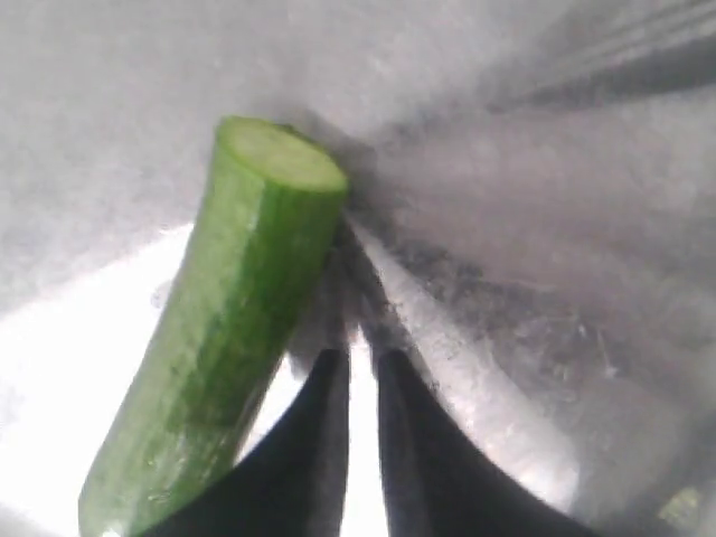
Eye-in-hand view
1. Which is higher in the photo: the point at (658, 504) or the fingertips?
the fingertips
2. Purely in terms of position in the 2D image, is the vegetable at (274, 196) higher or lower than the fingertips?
higher
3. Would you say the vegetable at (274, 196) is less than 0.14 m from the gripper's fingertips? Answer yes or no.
yes
